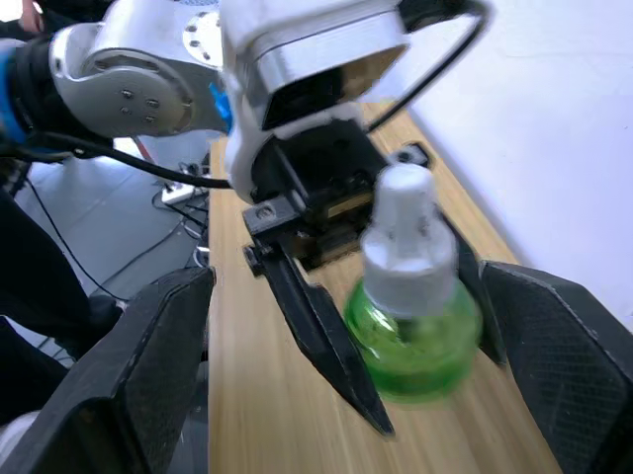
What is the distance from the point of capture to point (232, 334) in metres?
0.351

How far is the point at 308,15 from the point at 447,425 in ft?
0.945

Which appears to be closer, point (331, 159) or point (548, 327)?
point (548, 327)

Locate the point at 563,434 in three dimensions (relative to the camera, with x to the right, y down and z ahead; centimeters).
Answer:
(4.5, 3.6, 7.0)

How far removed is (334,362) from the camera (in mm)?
122

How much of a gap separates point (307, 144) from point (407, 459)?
0.239 m

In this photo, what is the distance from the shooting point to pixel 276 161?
0.151 metres

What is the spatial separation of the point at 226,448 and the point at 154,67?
0.857 ft

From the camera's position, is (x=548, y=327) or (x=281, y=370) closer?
(x=548, y=327)

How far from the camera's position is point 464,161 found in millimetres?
455

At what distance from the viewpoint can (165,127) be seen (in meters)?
0.225

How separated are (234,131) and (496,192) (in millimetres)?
333

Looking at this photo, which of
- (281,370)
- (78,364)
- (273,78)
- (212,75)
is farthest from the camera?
(281,370)

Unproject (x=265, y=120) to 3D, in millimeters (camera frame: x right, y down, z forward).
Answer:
(-16, -37, 122)

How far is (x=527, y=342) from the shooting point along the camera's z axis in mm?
81

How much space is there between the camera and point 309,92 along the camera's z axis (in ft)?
0.356

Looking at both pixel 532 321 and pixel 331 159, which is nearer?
pixel 532 321

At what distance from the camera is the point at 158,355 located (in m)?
0.068

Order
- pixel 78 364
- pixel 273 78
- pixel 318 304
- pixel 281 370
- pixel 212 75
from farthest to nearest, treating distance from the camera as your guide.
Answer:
1. pixel 281 370
2. pixel 212 75
3. pixel 318 304
4. pixel 273 78
5. pixel 78 364

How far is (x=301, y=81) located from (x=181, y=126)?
5.96 inches

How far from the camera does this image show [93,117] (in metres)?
0.219

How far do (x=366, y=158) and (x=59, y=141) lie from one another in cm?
19.4

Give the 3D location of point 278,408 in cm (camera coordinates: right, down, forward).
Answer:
(-3.0, 13.4, 30.2)
